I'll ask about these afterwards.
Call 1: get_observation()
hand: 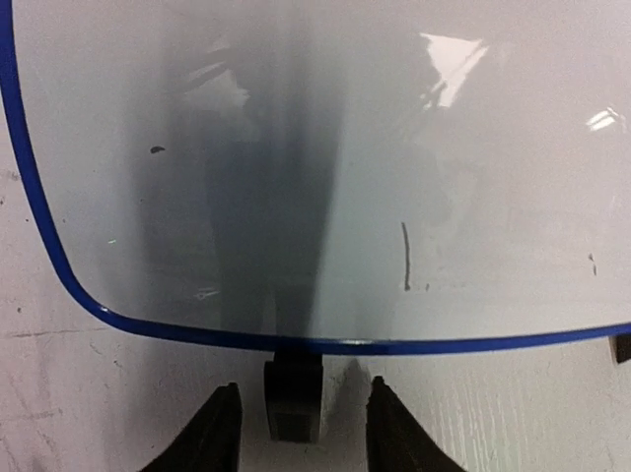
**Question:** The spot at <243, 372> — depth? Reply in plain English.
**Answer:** The spot at <243, 372> sits about 10.5 cm away.

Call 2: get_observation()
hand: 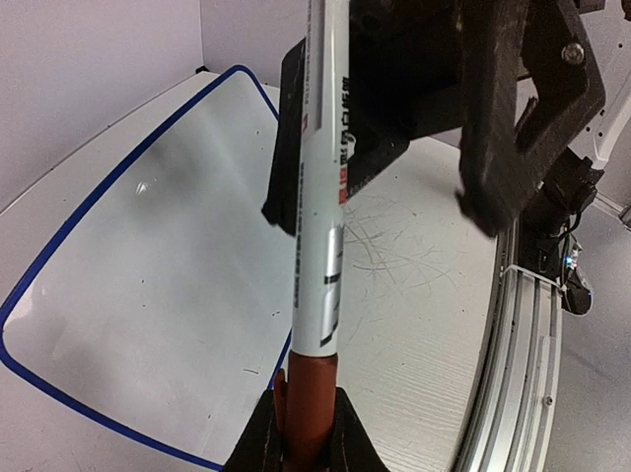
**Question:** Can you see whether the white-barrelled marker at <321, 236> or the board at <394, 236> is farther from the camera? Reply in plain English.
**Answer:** The board is deeper.

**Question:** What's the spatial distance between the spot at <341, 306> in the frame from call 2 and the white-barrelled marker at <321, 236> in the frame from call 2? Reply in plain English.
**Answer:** Roughly 30.2 cm.

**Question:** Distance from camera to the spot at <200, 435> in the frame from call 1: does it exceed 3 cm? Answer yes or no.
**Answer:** Yes.

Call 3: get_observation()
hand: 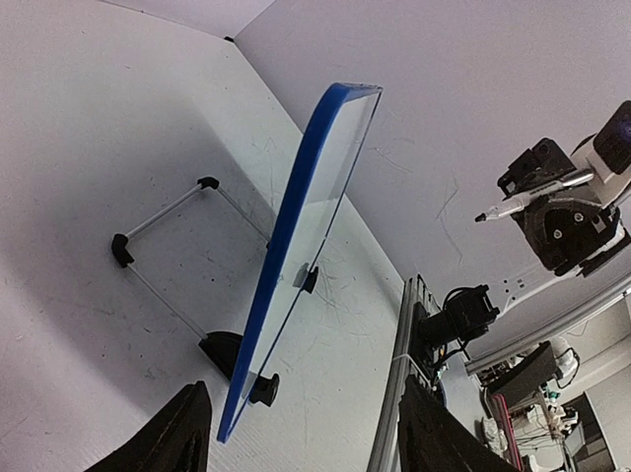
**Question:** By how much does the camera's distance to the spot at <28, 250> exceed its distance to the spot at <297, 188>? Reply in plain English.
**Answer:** It's 6.9 cm deeper.

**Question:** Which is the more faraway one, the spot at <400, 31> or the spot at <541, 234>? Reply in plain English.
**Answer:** I think the spot at <400, 31>.

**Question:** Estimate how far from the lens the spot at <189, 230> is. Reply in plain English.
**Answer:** About 29.5 cm from the camera.

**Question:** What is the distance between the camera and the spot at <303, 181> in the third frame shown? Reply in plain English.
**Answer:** It's roughly 9.2 cm from the lens.

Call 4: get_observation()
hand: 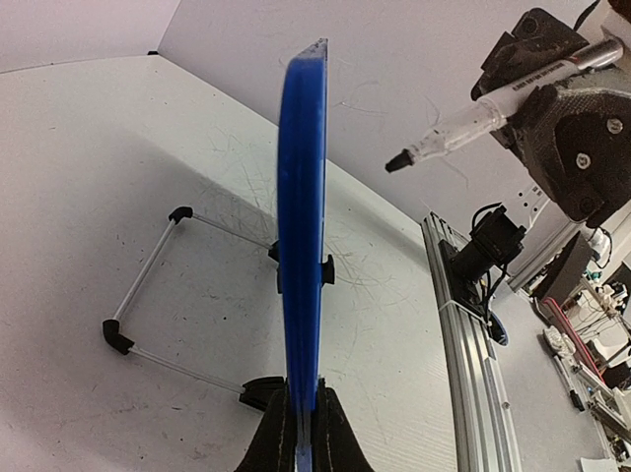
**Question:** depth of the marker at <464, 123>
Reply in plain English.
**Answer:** 7.6 cm.

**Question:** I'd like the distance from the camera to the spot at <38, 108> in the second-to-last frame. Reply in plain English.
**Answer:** The depth is 20.9 cm.

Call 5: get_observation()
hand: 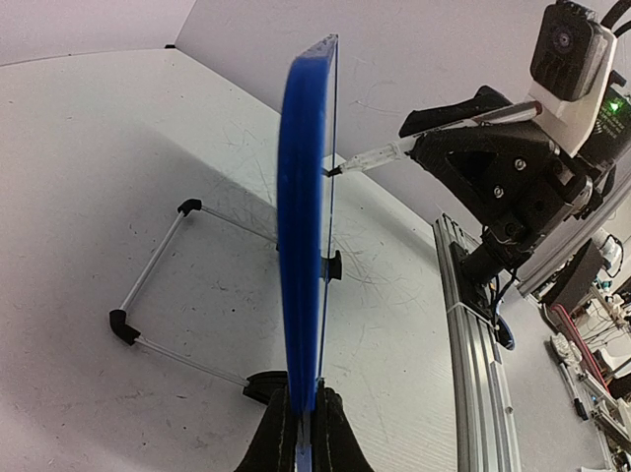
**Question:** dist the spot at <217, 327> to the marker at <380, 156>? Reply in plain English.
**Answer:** Straight line: 17.3 cm.

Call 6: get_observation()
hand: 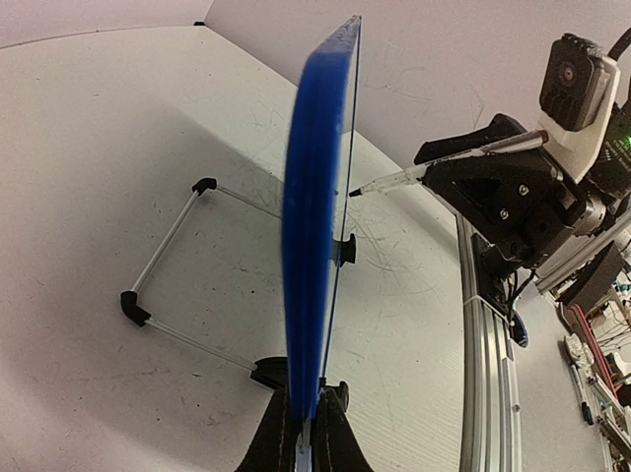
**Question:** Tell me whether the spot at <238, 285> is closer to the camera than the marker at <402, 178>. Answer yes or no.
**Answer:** No.

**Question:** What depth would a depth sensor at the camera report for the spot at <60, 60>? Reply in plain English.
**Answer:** It's 30.8 cm away.

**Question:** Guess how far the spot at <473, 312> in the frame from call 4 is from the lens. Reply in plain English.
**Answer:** 49.1 cm.

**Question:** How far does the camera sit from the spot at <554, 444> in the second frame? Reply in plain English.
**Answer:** Approximately 24.0 cm.

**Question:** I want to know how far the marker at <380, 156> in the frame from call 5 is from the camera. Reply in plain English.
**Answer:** That's 15.4 cm.

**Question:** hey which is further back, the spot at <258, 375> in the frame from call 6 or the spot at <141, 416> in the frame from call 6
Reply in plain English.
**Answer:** The spot at <258, 375> in the frame from call 6 is the more distant one.

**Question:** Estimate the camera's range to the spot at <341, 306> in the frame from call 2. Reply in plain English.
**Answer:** It's roughly 35.7 cm from the lens.

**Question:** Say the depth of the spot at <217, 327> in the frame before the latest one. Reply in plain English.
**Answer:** 24.1 cm or so.

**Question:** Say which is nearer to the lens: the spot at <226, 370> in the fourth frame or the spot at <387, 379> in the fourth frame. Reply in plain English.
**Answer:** That would be the spot at <226, 370> in the fourth frame.

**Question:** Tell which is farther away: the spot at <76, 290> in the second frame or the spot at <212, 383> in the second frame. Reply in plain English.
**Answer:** The spot at <212, 383> in the second frame, by depth.

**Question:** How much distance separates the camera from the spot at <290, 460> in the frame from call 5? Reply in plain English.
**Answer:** The depth is 6.2 cm.

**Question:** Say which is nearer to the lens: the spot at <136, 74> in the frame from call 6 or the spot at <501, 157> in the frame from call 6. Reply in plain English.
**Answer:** It looks like the spot at <501, 157> in the frame from call 6 is nearer.

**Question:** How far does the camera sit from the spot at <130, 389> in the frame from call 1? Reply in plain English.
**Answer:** Roughly 10.0 cm from the viewpoint.

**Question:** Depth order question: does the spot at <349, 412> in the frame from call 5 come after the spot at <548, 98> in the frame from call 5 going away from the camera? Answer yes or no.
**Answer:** Yes.

